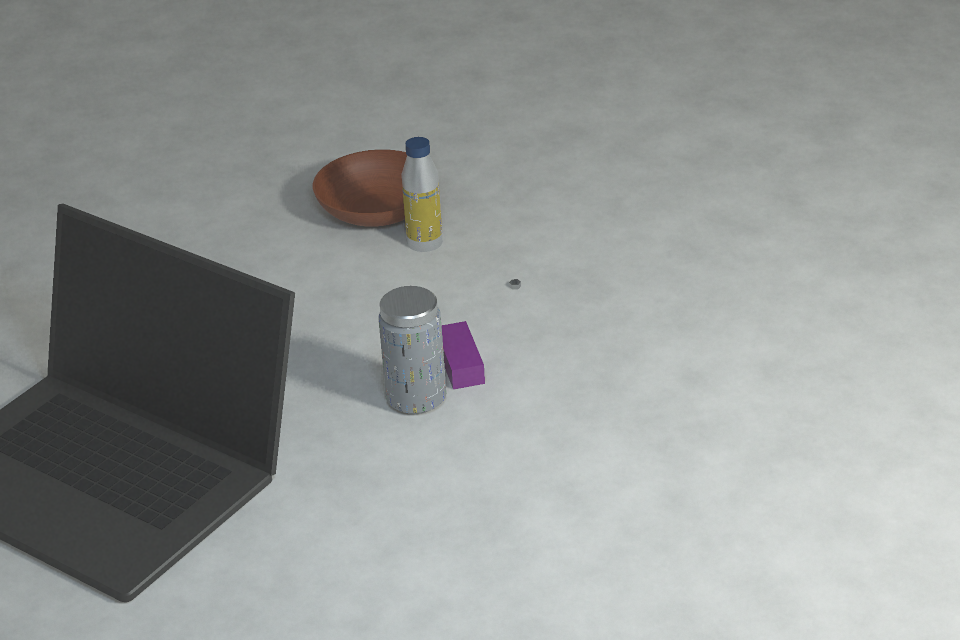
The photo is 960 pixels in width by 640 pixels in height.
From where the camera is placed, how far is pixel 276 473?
212.5cm

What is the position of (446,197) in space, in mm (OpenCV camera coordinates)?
(-44, -161, 2574)

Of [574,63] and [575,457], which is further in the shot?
[574,63]

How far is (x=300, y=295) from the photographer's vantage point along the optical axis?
2.404 m

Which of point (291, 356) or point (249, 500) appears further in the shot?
point (291, 356)

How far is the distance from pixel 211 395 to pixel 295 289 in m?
0.316

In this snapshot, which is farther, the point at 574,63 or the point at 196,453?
the point at 574,63

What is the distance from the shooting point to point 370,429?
218.0cm

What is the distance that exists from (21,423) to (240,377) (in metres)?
0.282

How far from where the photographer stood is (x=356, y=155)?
2.594m

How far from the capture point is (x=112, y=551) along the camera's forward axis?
201.6 centimetres

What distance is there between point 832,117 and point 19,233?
111.0 centimetres

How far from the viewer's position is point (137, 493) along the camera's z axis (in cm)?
208.9

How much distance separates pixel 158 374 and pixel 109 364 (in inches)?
2.96

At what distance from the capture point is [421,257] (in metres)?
2.460

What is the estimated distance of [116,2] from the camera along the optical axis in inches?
122.16

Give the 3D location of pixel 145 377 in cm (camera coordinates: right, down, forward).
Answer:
(-37.3, 6.4, 218.2)
